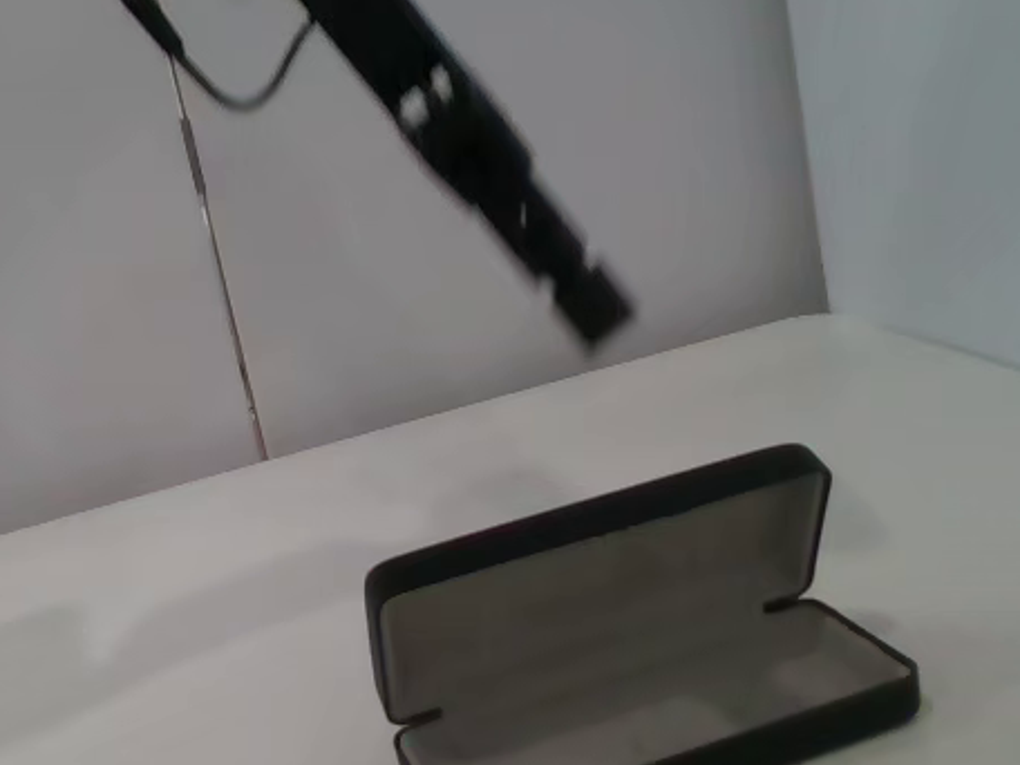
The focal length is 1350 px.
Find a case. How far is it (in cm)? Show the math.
Position in the image: (640, 667)
Endpoints: (394, 724), (814, 601)
Size in the image = sqrt((814 - 394)^2 + (724 - 601)^2) = 438 px
True size ≈ 17.4 cm
Distance = focal length * true size / size in the image = 1350 * 17.4 / 438 = 53.6 cm
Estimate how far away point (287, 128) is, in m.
0.830
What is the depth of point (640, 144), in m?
0.882
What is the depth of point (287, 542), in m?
0.721
